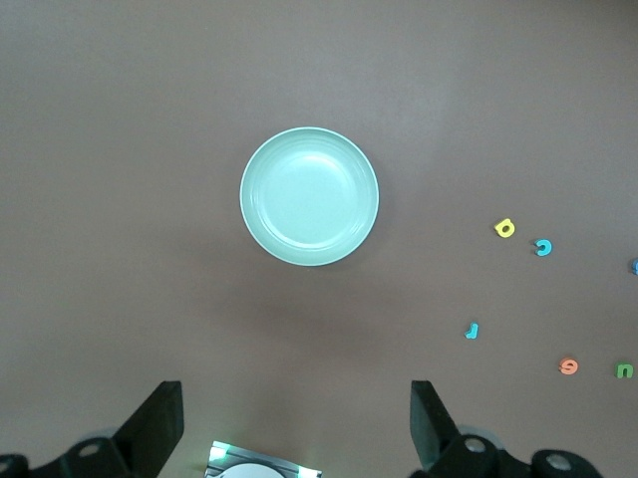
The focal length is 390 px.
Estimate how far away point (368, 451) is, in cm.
66.0
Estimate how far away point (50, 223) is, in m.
0.596
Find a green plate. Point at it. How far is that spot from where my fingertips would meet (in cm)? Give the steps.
Where the fingertips would meet: pixel (297, 389), depth ≈ 16.4 cm
Green plate: pixel (309, 193), depth ≈ 56.8 cm
Forward = object depth − fingertip depth = 56.8 − 16.4 = 40.4 cm
Right of the fingertips ≈ -0.8 cm
Down from the fingertips ≈ -13.5 cm
Straight-line distance = √(forward² + right² + down²) = √(40.4² + (-0.8)² + (-13.5)²) = 42.6 cm
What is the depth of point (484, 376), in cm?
62.5
